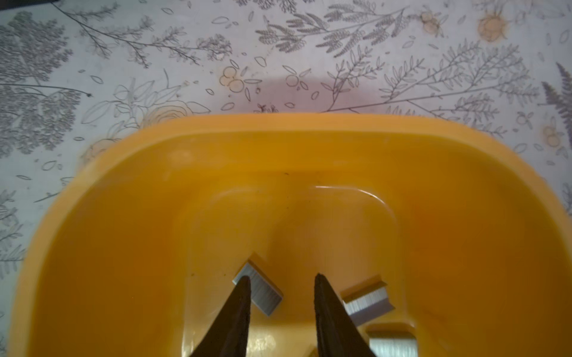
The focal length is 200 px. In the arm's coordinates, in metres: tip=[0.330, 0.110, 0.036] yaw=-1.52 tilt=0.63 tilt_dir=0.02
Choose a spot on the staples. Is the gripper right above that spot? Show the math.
Staples: at (266, 295)
Going straight down, the gripper lands at: (279, 273)
Offset right in the image ≈ -0.007 m
Offset up in the image ≈ -0.010 m
Image right, in the arm's axes = (cos(yaw), sin(yaw)) = (cos(-1.52), sin(-1.52)) = (0.051, -0.999)
Image up, in the arm's axes = (-sin(yaw), cos(yaw)) = (0.999, 0.051)
Move = offset right * image right + offset up * image up = -0.007 * (0.051, -0.999) + (-0.010) * (0.999, 0.051) = (-0.010, 0.006) m
New position = tip + move = (0.330, 0.110) + (-0.010, 0.006) = (0.320, 0.116) m
Length of the move = sqrt((-0.010)^2 + 0.006^2) = 0.012 m
Lined up (within 0.02 m)? 0.012 < 0.02, so yes
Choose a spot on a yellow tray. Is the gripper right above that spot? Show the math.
Yellow tray: at (278, 123)
Going straight down, the gripper lands at: (279, 273)
Offset right in the image ≈ -0.001 m
Offset up in the image ≈ 0.058 m
Image right, in the arm's axes = (cos(yaw), sin(yaw)) = (cos(-1.52), sin(-1.52)) = (0.051, -0.999)
Image up, in the arm's axes = (-sin(yaw), cos(yaw)) = (0.999, 0.051)
Move = offset right * image right + offset up * image up = -0.001 * (0.051, -0.999) + 0.058 * (0.999, 0.051) = (0.058, 0.004) m
New position = tip + move = (0.330, 0.110) + (0.058, 0.004) = (0.388, 0.114) m
Length of the move = sqrt(0.058^2 + 0.004^2) = 0.058 m
Lined up (within 0.02 m)? 0.058 >= 0.02, so no
